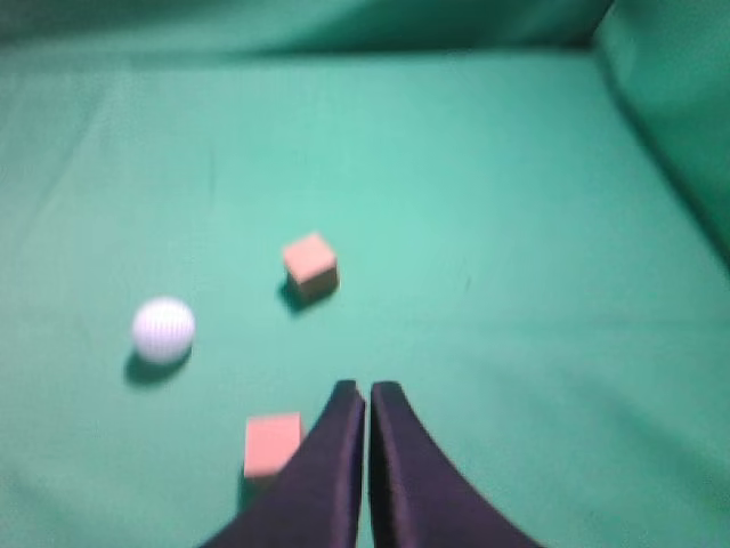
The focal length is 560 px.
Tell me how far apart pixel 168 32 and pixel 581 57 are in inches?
17.76

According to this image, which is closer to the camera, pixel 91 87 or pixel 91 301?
pixel 91 301

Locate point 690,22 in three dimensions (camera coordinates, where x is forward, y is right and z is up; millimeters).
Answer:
(435, 249, 178)

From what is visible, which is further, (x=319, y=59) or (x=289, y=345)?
(x=319, y=59)

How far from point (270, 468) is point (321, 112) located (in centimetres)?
35.8

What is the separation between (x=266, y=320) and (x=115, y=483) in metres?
0.133

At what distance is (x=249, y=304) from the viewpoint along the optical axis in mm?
405

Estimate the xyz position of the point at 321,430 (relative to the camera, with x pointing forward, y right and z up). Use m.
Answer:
(0.092, -0.008, -0.029)

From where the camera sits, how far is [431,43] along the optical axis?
2.041ft

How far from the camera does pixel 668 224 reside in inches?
16.83

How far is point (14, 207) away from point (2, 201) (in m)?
0.016

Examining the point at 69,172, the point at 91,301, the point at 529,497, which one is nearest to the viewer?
the point at 529,497

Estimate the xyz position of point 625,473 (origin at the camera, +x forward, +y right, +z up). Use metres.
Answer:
(0.317, 0.145, -0.123)

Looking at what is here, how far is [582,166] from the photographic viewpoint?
1.557ft

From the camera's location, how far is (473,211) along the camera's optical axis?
45.0 centimetres

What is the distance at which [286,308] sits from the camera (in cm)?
40.1

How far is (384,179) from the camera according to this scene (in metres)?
0.482

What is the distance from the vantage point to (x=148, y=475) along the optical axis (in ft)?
1.077

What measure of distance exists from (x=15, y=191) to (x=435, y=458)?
0.537m

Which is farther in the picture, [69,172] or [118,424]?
[69,172]

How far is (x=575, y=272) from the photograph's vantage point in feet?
1.333

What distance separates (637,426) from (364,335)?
0.175 meters

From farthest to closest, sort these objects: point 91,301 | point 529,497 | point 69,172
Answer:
point 69,172
point 91,301
point 529,497
